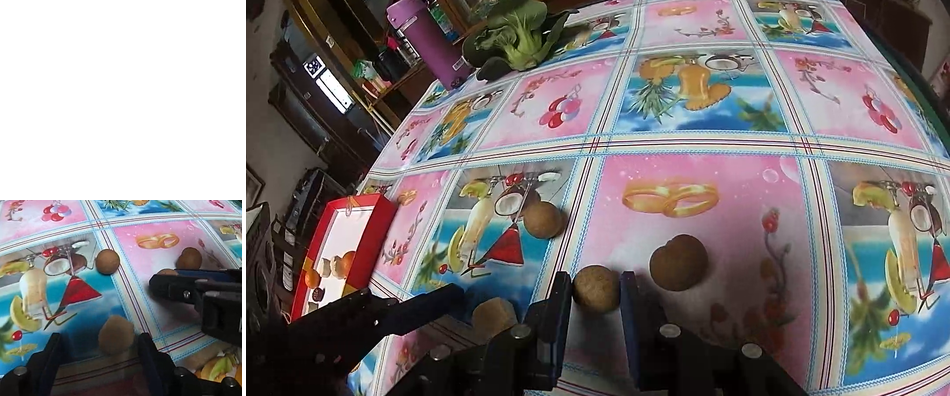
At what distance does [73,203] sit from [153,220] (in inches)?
4.31

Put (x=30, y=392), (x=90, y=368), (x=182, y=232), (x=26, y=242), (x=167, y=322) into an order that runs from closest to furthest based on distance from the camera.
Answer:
(x=30, y=392) → (x=90, y=368) → (x=167, y=322) → (x=26, y=242) → (x=182, y=232)

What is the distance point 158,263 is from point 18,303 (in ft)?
0.434

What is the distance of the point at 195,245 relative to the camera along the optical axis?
0.613ft

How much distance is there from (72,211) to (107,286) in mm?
123

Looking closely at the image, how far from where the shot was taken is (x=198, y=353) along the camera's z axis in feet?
0.408

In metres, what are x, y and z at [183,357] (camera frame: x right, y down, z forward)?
(0.047, 0.044, 0.122)

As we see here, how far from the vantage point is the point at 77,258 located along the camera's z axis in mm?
160

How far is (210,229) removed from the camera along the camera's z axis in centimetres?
21.1

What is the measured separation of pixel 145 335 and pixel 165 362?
2.9 centimetres

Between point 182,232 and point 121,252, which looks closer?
point 121,252

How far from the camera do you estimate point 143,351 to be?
0.104m

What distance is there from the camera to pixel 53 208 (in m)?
0.203

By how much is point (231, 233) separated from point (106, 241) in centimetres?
19.2

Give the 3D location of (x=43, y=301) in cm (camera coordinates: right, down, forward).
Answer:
(-6.2, 0.3, 13.4)

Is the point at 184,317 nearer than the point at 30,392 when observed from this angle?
No

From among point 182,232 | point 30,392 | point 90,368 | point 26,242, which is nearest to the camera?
point 30,392

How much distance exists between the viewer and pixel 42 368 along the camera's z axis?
0.252 ft

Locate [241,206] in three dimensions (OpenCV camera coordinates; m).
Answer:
(0.273, -0.194, 0.287)

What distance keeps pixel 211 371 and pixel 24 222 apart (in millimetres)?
254

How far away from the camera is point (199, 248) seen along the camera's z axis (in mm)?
186

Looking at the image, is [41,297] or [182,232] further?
[182,232]

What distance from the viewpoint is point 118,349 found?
0.378 feet
